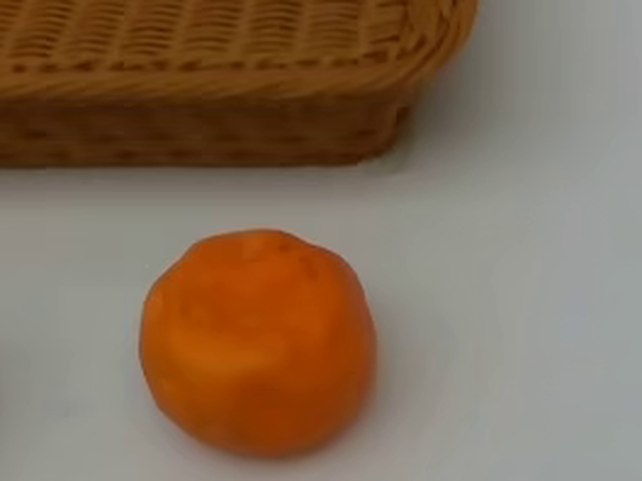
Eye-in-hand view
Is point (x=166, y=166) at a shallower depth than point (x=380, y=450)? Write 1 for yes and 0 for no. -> 0
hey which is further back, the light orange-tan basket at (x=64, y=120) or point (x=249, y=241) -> the light orange-tan basket at (x=64, y=120)
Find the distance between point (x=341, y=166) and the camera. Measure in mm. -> 559 mm
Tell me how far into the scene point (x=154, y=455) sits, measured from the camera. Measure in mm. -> 471 mm
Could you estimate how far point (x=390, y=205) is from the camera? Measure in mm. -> 541 mm
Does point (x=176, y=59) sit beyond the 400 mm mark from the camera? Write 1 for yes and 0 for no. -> 1
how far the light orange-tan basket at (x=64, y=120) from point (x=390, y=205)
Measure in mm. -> 123 mm
